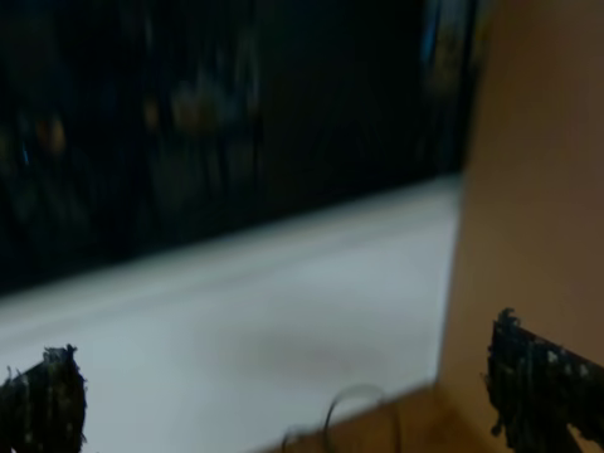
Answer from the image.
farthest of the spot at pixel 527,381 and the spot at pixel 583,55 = spot at pixel 583,55
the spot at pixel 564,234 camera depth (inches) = 17.5
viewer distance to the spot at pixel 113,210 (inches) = 20.0
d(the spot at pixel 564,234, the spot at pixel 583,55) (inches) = 6.9
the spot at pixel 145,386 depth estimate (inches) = 21.0
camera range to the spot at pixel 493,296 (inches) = 22.2
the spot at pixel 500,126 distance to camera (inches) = 18.6
